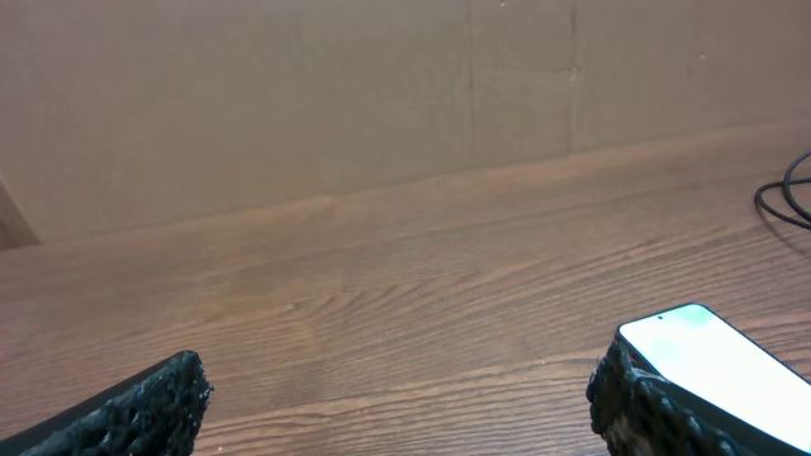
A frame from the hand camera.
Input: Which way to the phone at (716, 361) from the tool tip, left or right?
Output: right
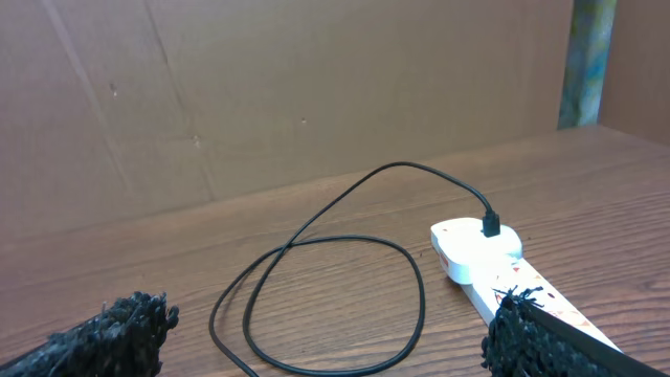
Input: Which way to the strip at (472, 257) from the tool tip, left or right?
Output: right
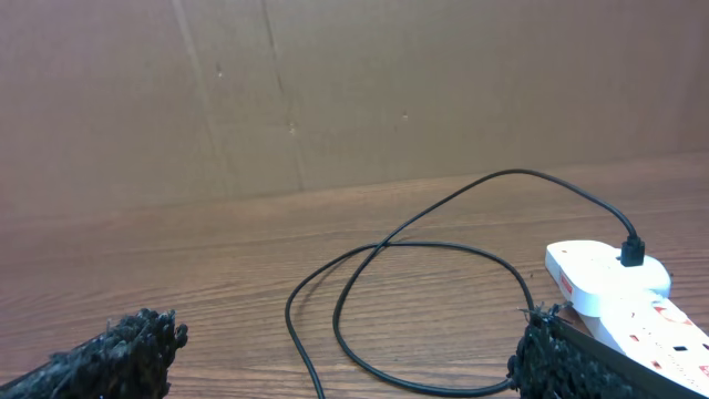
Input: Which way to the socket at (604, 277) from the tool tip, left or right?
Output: right
